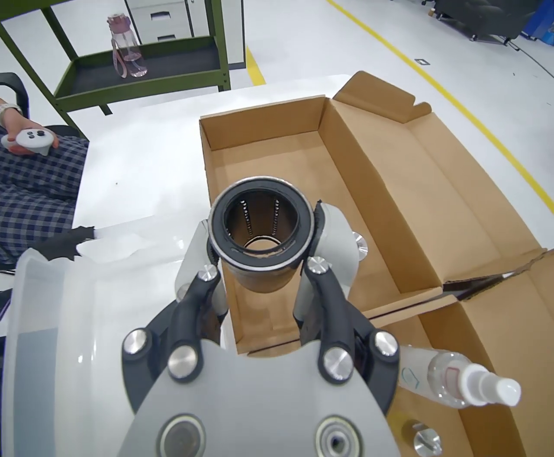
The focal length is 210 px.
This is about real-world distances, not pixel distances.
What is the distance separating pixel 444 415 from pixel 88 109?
208.0cm

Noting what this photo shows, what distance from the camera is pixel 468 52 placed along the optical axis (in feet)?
6.65

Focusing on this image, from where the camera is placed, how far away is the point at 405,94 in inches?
14.48

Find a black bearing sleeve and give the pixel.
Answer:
(255, 278)

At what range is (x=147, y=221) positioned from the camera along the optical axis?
205 mm

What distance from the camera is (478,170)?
345 mm

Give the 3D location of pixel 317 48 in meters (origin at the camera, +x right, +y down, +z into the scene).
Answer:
(0.443, -1.591, 1.835)

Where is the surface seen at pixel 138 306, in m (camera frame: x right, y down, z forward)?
(-0.169, 0.110, 0.259)

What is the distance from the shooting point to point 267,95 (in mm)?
449

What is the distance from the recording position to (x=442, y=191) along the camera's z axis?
311 millimetres

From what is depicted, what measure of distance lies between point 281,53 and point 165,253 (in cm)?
214.1

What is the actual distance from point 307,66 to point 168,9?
42.42 inches

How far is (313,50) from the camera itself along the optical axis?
1.82m

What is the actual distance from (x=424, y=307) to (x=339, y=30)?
286.0 cm

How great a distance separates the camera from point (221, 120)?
32.7 centimetres

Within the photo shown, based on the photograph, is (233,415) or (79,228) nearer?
(233,415)

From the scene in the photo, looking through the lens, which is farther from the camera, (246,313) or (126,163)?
(126,163)

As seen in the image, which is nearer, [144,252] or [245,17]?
[144,252]
